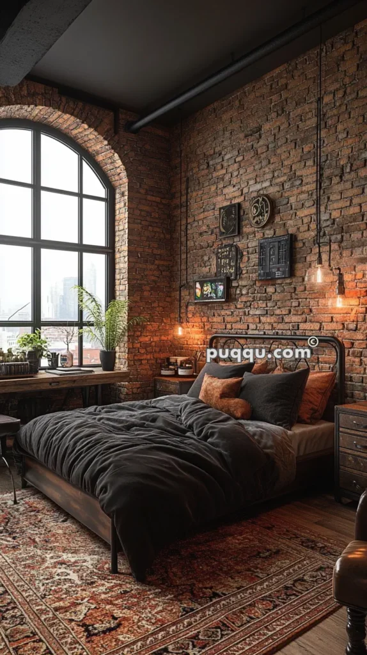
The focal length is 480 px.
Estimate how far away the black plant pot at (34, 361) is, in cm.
524.6
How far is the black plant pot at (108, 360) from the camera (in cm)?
592.6
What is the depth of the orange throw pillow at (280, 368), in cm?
478.9
